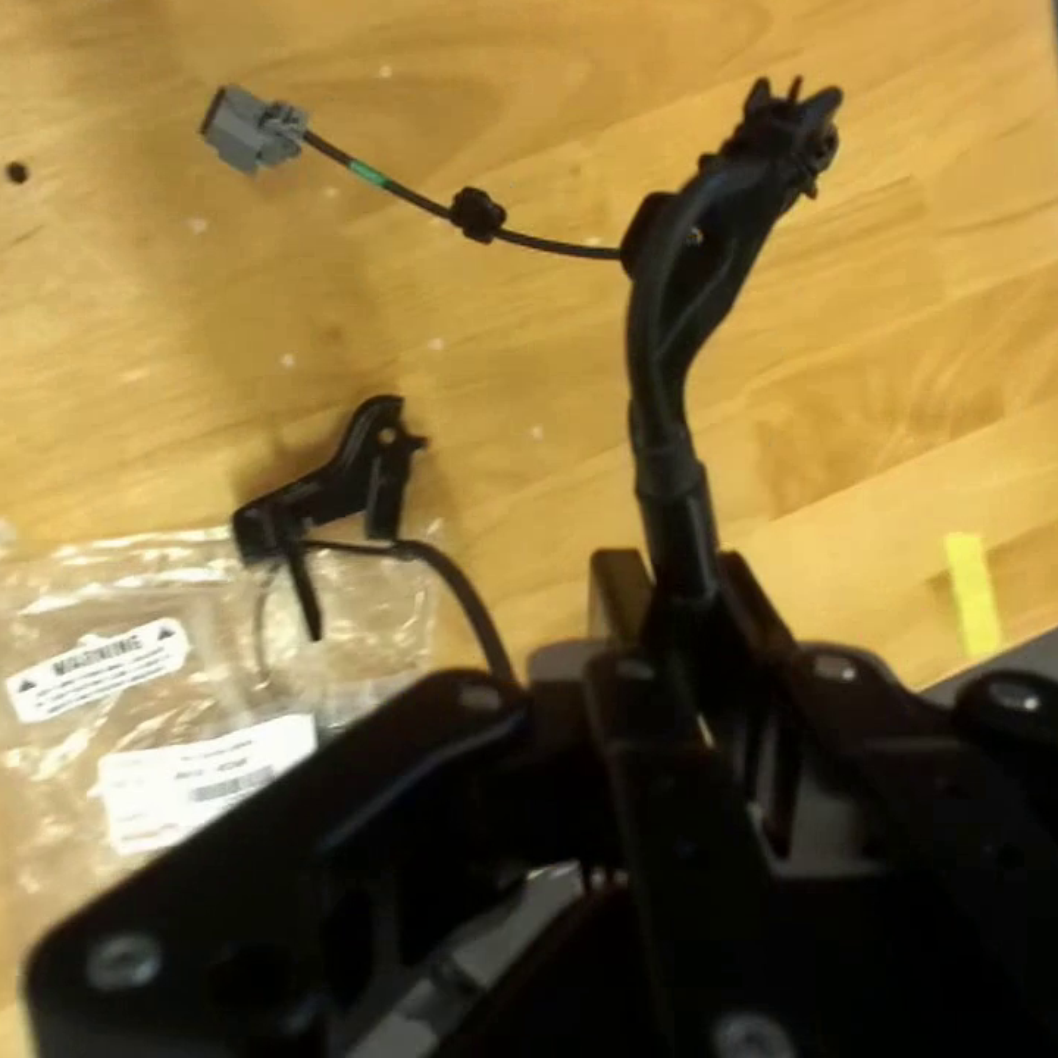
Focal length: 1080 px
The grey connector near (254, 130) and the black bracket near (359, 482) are 6.6 in apart.
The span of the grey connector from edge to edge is 1.7 in.
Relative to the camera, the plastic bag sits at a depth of 21.0 in.
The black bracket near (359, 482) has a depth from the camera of 20.7 in.
